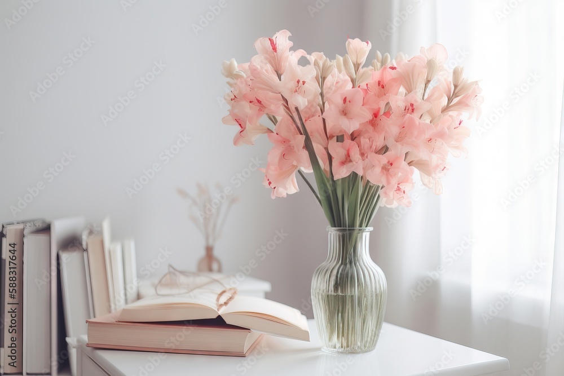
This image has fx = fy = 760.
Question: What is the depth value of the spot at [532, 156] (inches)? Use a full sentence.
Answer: The estimated depth of the spot at [532, 156] from the camera is 63.1in.

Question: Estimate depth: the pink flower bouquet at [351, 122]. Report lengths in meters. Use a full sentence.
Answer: The pink flower bouquet at [351, 122] appears at a camera distance of 1.085m.

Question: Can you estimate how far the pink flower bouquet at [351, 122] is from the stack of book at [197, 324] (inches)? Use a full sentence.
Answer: Going straight from the stack of book at [197, 324] to the pink flower bouquet at [351, 122] covers 15.6in.

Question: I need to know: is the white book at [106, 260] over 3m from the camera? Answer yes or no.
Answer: No.

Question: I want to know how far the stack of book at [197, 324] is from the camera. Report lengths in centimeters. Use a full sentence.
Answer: Looking through the camera, the stack of book at [197, 324] is about 118.2cm away.

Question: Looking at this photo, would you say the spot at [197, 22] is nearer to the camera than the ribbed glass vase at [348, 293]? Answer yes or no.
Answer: No.

